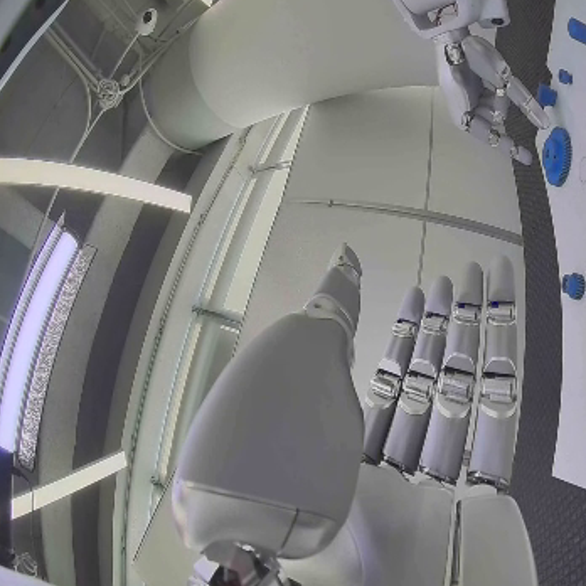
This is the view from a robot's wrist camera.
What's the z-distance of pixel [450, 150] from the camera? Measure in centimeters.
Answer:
105.2 cm
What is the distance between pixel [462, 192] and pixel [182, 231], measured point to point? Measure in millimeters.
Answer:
2164 mm
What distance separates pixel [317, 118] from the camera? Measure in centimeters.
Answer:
158.0 cm
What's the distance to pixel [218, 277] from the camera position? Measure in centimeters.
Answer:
205.8 cm
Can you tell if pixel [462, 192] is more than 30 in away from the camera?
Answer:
yes
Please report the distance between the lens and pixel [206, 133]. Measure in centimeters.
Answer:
186.9 cm
